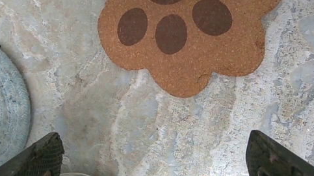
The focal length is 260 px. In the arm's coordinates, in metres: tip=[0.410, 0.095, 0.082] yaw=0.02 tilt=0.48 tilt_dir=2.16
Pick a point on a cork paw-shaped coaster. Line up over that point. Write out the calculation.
Cork paw-shaped coaster: pixel (189, 1)
Going straight down, the gripper lands at: (185, 100)
Error right in the image ~ 0.004 m
Error up in the image ~ 0.062 m
Image right, in the arm's axes = (cos(yaw), sin(yaw)) = (cos(0.02), sin(0.02)) = (1.000, 0.020)
Image up, in the arm's axes = (-sin(yaw), cos(yaw)) = (-0.020, 1.000)
Move = error right * image right + error up * image up = 0.004 * (1.000, 0.020) + 0.062 * (-0.020, 1.000) = (0.003, 0.062) m
Goal = tip + move = (0.410, 0.095) + (0.003, 0.062) = (0.413, 0.157) m
Length of the move = sqrt(0.003**2 + 0.062**2) = 0.062 m
Lined up before the move (within 0.02 m)? 0.062 >= 0.02, so no
